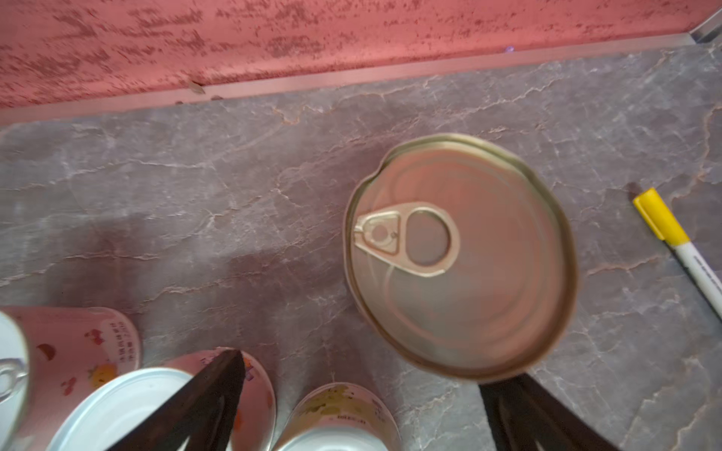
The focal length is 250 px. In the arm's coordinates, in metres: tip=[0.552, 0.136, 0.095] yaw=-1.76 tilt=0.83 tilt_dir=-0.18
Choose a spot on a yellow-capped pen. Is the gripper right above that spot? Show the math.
Yellow-capped pen: at (643, 204)
Going straight down, the gripper lands at: (359, 347)
Error right in the image ≈ 0.220 m
Error up in the image ≈ 0.097 m
Image right, in the arm's axes = (cos(yaw), sin(yaw)) = (cos(-1.76), sin(-1.76)) = (-0.188, -0.982)
Image up, in the arm's axes = (-sin(yaw), cos(yaw)) = (0.982, -0.188)
Move = error right × image right + error up × image up = 0.220 × (-0.188, -0.982) + 0.097 × (0.982, -0.188) = (0.054, -0.234) m
New position = tip + move = (0.552, 0.136) + (0.054, -0.234) = (0.606, -0.098) m
Length of the move = √(0.054² + (-0.234)²) = 0.240 m
Lined up (within 0.02 m)? 0.240 ≥ 0.02, so no
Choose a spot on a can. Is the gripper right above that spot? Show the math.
Can: at (460, 259)
Going straight down, the gripper lands at: (359, 347)
Error right in the image ≈ 0.032 m
Error up in the image ≈ 0.032 m
Image right, in the arm's axes = (cos(yaw), sin(yaw)) = (cos(-1.76), sin(-1.76)) = (-0.188, -0.982)
Image up, in the arm's axes = (-sin(yaw), cos(yaw)) = (0.982, -0.188)
Move = error right × image right + error up × image up = 0.032 × (-0.188, -0.982) + 0.032 × (0.982, -0.188) = (0.025, -0.037) m
New position = tip + move = (0.552, 0.136) + (0.025, -0.037) = (0.577, 0.099) m
Length of the move = √(0.025² + (-0.037)²) = 0.045 m
Lined up (within 0.02 m)? 0.045 ≥ 0.02, so no
